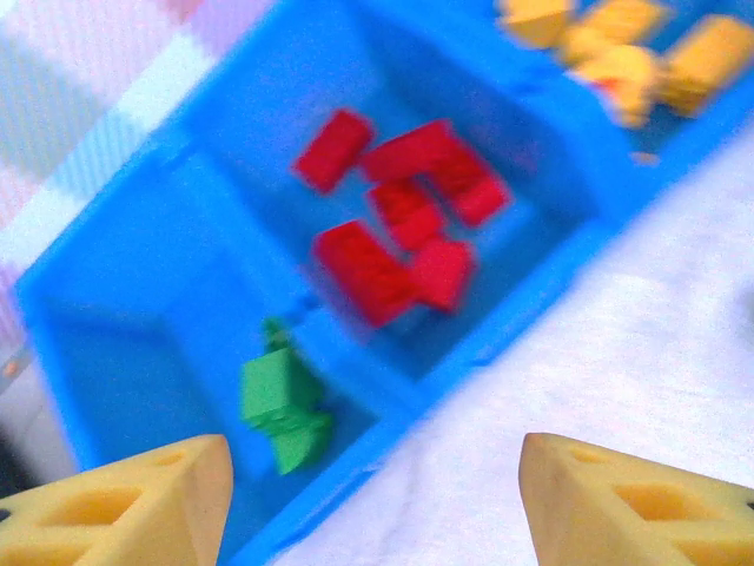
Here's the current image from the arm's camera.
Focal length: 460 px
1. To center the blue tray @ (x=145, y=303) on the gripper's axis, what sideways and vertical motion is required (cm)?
left 18.5 cm; down 10.8 cm
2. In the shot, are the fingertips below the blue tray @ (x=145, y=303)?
yes
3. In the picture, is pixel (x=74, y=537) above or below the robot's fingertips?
below
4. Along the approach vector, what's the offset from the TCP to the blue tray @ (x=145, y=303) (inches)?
10.5 in
